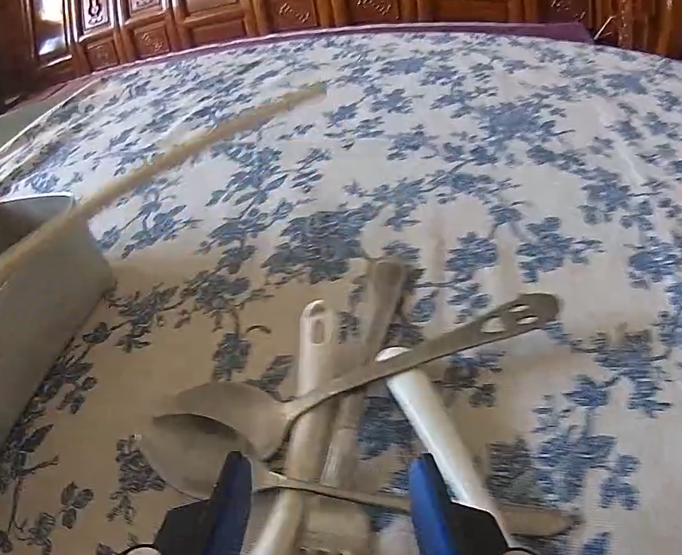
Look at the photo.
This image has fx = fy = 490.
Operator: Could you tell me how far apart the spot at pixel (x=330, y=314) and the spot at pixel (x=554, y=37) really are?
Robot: ~100.3 centimetres
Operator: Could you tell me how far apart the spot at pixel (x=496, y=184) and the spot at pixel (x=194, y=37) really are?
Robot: ~132.3 centimetres
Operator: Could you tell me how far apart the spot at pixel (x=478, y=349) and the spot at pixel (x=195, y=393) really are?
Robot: ~11.6 centimetres
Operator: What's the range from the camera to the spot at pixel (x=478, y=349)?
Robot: ~18.8 centimetres
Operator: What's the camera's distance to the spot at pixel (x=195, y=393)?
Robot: ~19.0 centimetres
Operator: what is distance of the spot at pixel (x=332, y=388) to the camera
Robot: ~17.8 centimetres
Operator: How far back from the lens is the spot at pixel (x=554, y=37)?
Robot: ~89.8 centimetres
